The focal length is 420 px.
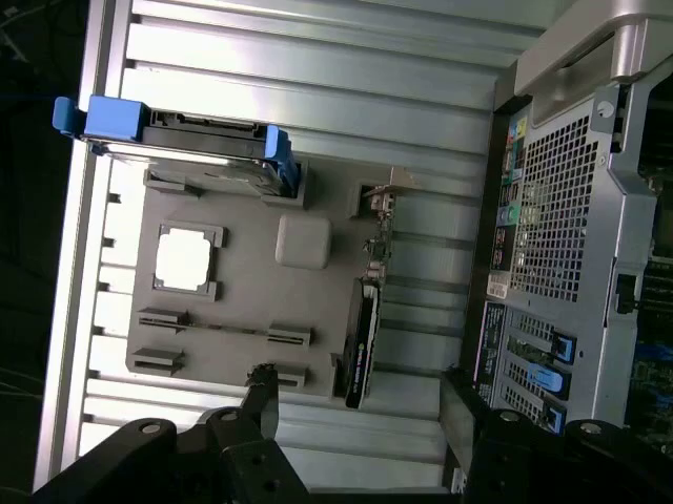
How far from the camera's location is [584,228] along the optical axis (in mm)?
231

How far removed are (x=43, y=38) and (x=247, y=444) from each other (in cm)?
163.4

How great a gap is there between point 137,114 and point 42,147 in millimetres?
1375

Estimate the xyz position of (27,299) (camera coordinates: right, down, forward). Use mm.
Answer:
(-969, 134, 1290)

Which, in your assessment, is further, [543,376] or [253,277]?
[253,277]

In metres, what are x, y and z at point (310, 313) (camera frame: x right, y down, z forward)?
(-0.022, 0.050, 0.366)

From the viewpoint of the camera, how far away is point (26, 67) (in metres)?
1.269

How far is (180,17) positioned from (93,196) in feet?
0.583

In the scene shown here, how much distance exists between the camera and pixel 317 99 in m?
0.366

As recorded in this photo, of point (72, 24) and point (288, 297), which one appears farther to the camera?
point (72, 24)

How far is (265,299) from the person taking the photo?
365 mm

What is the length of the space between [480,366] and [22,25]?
1.632 meters

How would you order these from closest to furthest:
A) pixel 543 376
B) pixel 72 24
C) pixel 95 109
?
pixel 95 109 < pixel 543 376 < pixel 72 24

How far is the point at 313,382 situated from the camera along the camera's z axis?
1.202 ft

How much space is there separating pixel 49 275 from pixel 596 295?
4.897ft

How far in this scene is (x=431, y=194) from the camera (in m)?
0.369

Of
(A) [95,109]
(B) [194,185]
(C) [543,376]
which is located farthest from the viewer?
(B) [194,185]

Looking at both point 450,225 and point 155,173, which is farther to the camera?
point 450,225

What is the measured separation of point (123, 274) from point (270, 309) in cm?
13.6

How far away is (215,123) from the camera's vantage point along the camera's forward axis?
21.2cm

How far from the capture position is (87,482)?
0.078 m

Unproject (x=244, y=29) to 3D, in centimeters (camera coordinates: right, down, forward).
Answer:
(-8.1, -20.2, 36.5)

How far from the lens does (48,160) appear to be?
1.281m
